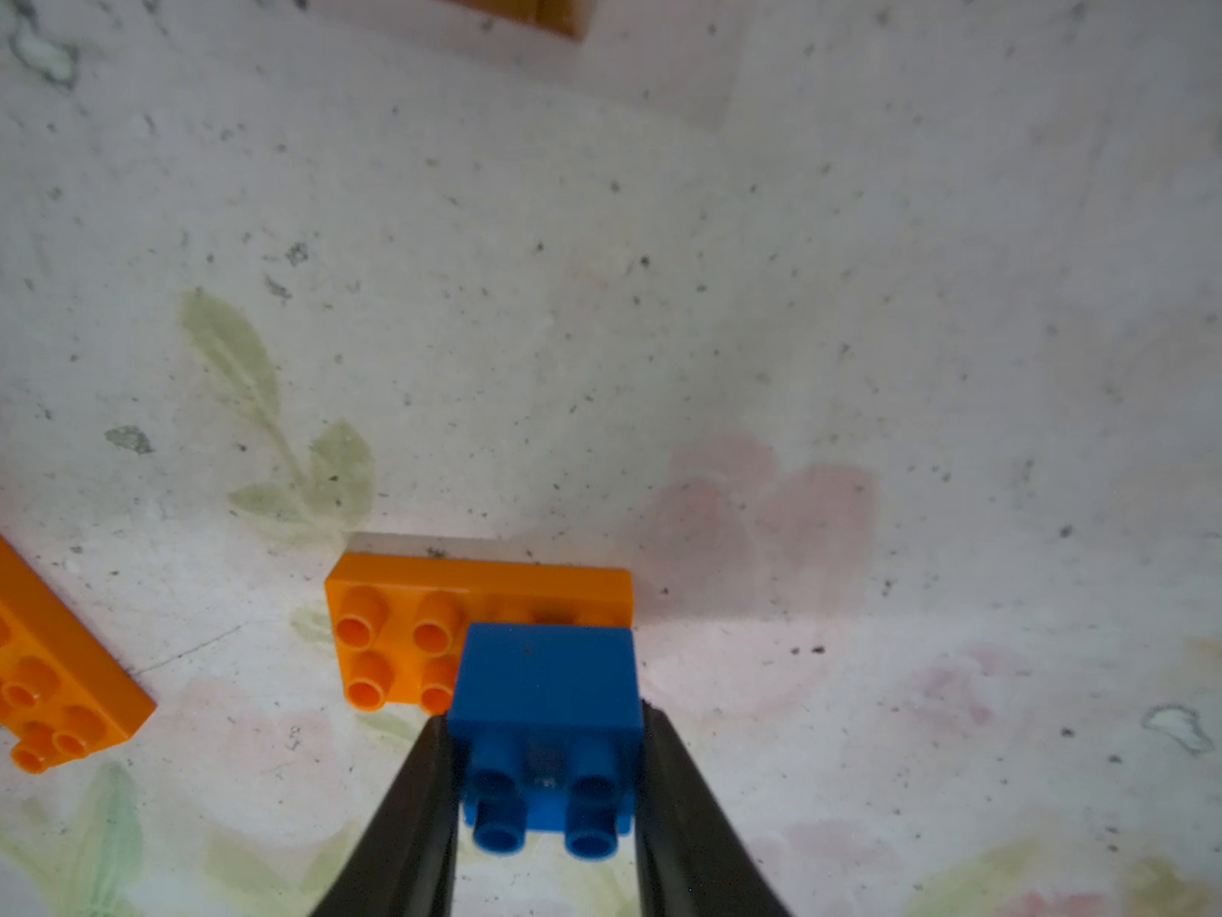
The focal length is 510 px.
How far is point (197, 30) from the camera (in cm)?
7.9
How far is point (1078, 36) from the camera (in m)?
0.07
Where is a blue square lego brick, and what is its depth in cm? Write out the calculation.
Location: (548, 711)
Endpoints: (453, 736), (641, 745)
Size in pixels = √((641 - 453)² + (745 - 736)²) = 188 px
Real size ≈ 3.1 cm
Depth = focal length · real size / size in pixels = 510 · 3.1 / 188 = 8.4 cm
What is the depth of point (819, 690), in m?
0.12
